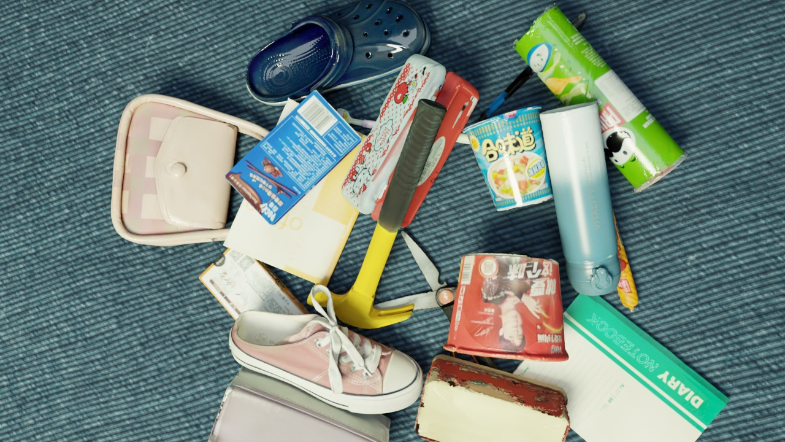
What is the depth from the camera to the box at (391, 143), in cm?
69.8
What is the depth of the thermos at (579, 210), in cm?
65.0
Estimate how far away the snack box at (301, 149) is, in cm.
70.2
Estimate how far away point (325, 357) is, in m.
0.617
